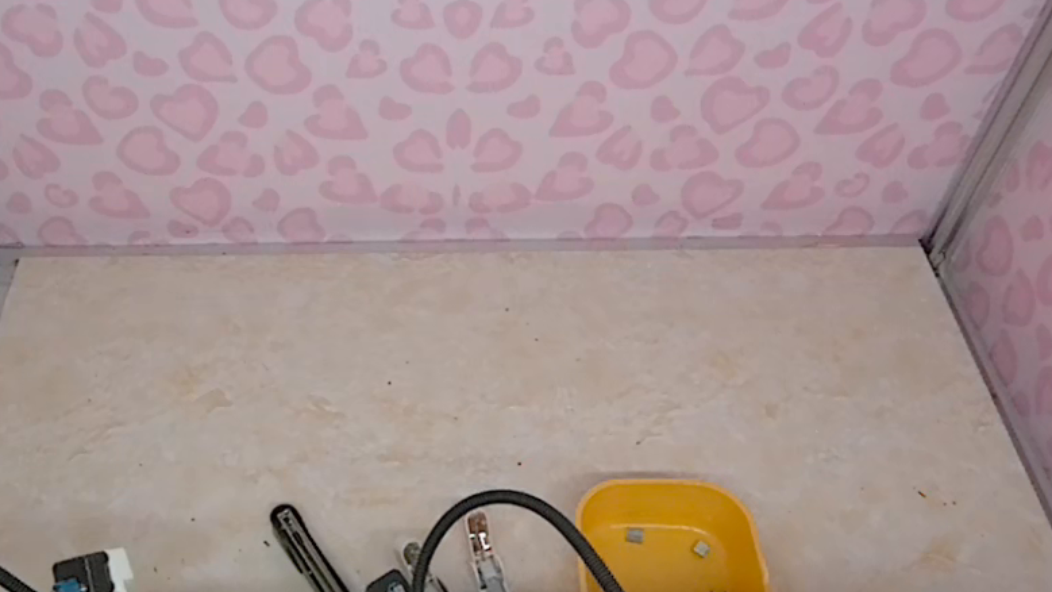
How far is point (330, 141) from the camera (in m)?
1.150
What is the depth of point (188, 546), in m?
0.985
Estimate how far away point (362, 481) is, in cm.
103.0
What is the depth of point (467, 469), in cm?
103.4
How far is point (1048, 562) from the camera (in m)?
0.975
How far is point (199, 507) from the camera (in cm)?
101.2
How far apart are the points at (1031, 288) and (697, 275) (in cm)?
35.5
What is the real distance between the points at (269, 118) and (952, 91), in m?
0.755
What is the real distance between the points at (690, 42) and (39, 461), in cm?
80.9
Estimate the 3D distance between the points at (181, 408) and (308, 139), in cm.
33.5
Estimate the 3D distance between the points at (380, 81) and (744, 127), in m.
0.416
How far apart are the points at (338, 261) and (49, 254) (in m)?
0.359
